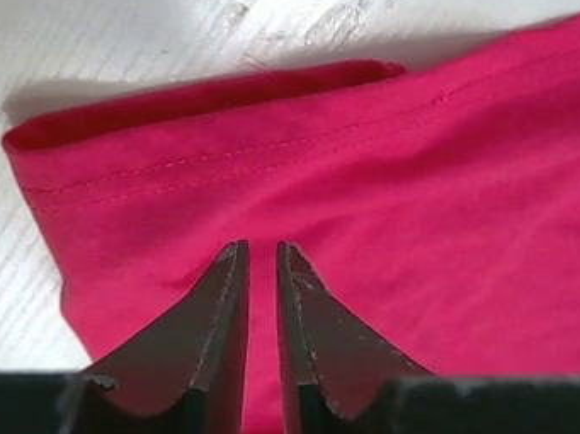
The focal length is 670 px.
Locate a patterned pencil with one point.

Not in this picture

Camera distance of the point at (521, 0)?

19.6 cm

Give the pixel coordinates of the crimson-pink t-shirt.

(485, 186)

